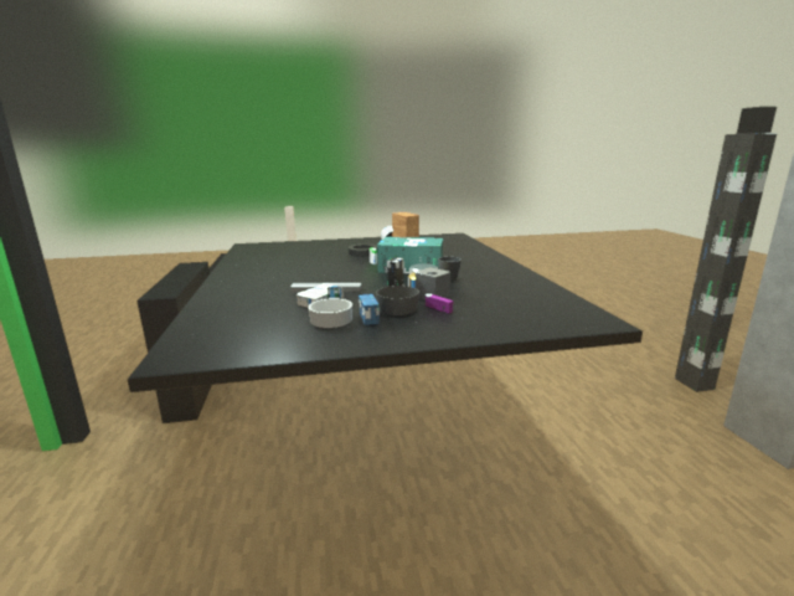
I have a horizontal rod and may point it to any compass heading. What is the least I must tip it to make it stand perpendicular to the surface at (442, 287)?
0 deg.
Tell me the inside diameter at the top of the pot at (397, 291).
3.9 in.
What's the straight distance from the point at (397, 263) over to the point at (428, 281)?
3.7 in.
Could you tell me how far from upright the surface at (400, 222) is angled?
1 deg.
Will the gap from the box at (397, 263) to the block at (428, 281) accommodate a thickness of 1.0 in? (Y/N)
Y.
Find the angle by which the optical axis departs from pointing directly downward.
71 deg.
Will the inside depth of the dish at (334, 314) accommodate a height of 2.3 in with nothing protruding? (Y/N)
N.
